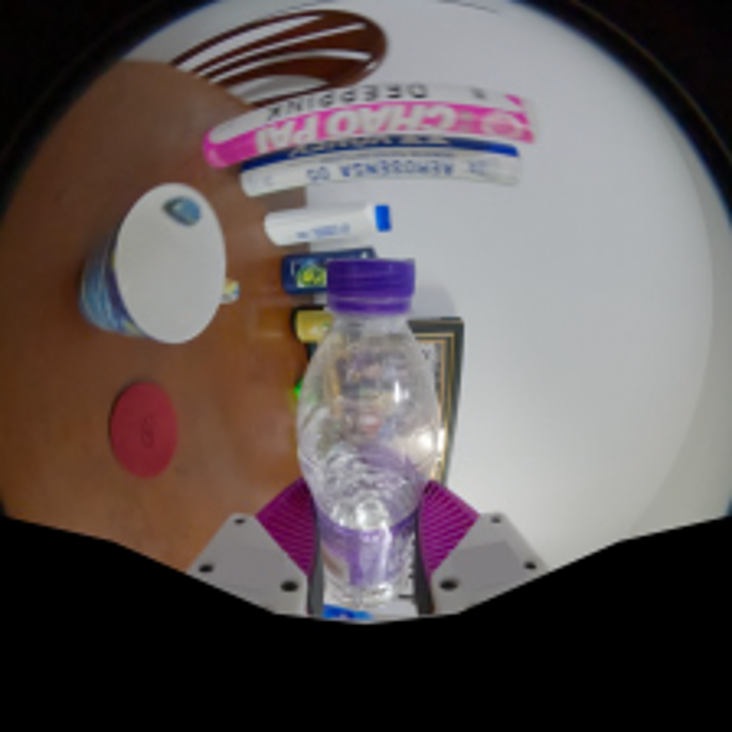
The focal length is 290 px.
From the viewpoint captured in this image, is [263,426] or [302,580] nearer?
[302,580]

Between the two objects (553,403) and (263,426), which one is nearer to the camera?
(263,426)

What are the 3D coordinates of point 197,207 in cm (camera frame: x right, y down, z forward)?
(-11.0, -10.2, 13.9)

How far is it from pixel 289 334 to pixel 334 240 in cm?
25.0

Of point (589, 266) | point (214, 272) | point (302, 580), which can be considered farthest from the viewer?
point (589, 266)

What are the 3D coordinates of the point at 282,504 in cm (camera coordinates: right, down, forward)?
(-3.7, 6.0, 10.8)

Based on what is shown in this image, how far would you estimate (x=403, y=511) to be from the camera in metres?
0.102

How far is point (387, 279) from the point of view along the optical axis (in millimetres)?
88

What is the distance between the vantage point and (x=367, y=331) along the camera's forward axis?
9.3cm

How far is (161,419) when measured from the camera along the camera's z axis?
8.68 inches

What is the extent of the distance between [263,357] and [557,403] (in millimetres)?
756

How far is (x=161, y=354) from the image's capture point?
0.739 ft

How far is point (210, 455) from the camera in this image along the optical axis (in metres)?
0.297

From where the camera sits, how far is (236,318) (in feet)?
1.181

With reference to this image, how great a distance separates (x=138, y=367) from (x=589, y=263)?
877 millimetres

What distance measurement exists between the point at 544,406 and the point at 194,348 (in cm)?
81.6

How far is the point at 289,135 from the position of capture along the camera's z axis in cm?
22.5

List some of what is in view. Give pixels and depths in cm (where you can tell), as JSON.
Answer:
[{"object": "white cup", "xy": [165, 263], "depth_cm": 13.4}, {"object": "clear water bottle", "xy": [367, 459]}]
